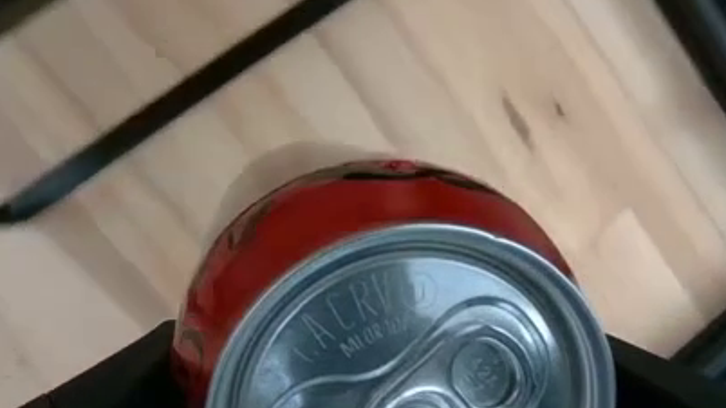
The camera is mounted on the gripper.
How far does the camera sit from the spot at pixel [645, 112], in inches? Around 10.9 in.
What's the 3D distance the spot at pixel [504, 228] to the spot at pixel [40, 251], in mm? Best guess: 208 mm.
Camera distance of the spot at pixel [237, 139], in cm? Maybe 24.0 cm.
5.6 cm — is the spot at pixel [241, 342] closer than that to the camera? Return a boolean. false
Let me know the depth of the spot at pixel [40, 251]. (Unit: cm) 22.4 cm from the camera.
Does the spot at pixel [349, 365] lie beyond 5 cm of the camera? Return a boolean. true
